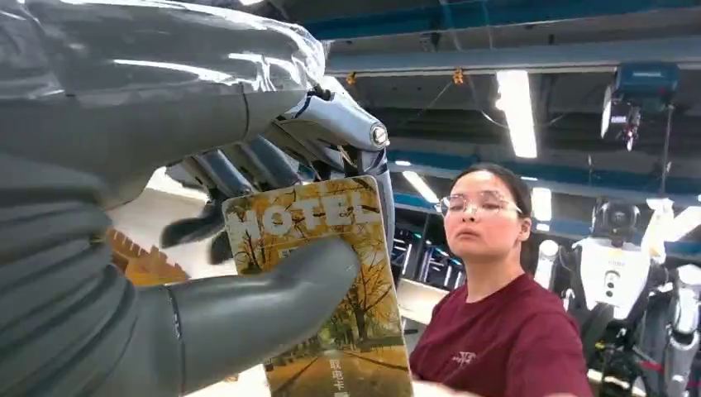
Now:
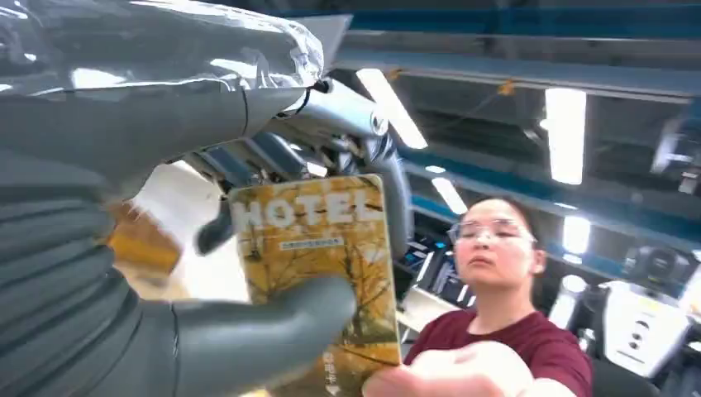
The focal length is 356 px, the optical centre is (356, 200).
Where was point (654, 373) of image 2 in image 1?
[631, 313]
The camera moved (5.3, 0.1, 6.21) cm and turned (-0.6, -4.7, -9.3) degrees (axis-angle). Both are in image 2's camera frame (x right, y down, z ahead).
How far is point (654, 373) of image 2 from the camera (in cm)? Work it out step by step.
Same point in image 1: (631, 313)
Lens distortion: small
With the camera's turn undone = (631, 313) rotated by (0.6, 4.7, 9.3) degrees = (656, 365)
Shift in y = 365 - 373 = -8 px, too small to triangulate
Depth ≈ 138.5 cm
